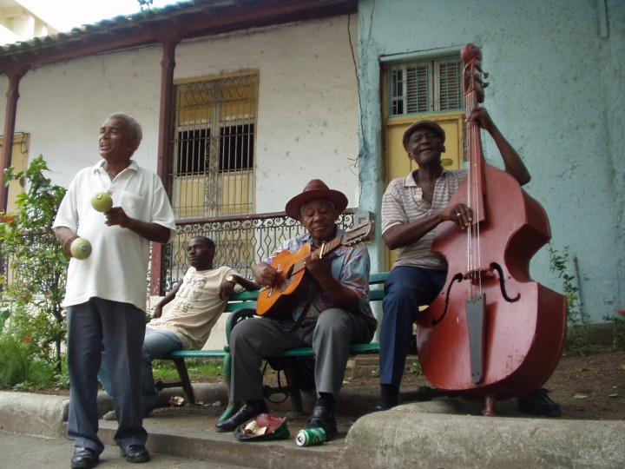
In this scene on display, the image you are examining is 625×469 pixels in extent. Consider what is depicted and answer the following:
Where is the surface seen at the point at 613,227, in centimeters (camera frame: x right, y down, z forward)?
(304, -7, 675)

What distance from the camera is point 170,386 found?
14.9ft

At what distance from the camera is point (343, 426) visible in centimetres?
372

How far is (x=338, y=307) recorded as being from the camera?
139 inches

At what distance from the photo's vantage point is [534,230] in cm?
295

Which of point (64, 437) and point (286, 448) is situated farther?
point (64, 437)

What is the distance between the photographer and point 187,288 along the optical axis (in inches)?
189

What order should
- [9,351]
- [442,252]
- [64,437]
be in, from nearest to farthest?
[442,252], [64,437], [9,351]

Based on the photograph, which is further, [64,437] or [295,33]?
[295,33]

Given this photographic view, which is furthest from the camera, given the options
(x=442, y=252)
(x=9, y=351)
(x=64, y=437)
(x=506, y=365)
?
(x=9, y=351)

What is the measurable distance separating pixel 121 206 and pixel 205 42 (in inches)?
282

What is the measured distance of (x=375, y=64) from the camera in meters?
7.98

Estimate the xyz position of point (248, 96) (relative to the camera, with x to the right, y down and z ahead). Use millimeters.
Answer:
(-936, -2019, 9789)

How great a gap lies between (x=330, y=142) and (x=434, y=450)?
6922 mm

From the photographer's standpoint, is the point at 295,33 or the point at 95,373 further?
the point at 295,33

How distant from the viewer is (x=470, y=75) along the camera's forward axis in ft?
11.3

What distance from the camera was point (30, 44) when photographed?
9.83 metres

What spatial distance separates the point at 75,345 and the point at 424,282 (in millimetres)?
1821

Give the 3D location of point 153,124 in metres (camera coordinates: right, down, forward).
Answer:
(-2.46, -1.69, 10.29)

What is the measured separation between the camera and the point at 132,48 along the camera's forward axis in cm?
1060

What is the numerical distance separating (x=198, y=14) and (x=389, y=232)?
6246 mm

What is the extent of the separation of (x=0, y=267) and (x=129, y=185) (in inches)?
289

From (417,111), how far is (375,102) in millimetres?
535
